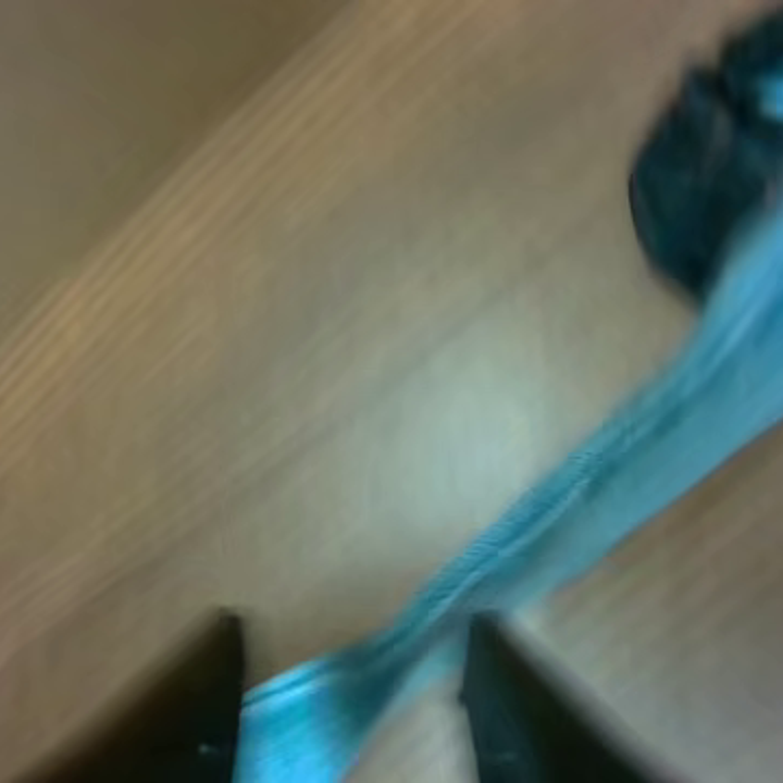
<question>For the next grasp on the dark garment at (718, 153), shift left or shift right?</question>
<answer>My answer: right.</answer>
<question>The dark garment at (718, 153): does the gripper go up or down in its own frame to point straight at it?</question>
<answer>Move up.</answer>
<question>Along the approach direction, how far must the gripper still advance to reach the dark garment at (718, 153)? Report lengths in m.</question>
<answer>The dark garment at (718, 153): 0.227 meters.</answer>
